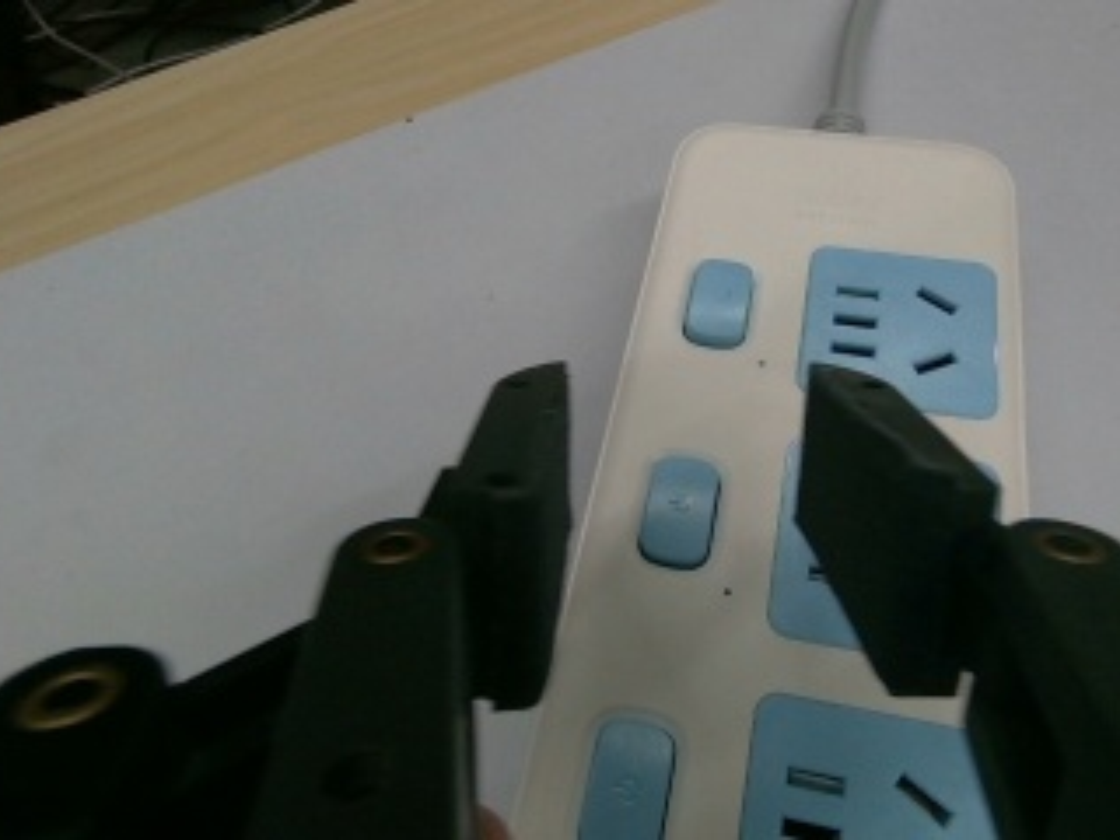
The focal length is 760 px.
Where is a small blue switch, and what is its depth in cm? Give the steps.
Position in the image: (719, 306)
Opposite edges: (691, 299), (747, 308)
Apparent size = sqrt((747 - 691)**2 + (308 - 299)**2) = 57 px
True size ~ 1.0 cm
Depth = focal length * true size / apparent size = 760 * 1.0 / 57 = 13.3 cm
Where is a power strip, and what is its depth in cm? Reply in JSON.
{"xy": [722, 729], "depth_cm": 10.9}
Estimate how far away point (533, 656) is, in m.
0.082
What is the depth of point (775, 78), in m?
0.216
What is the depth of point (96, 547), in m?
0.163
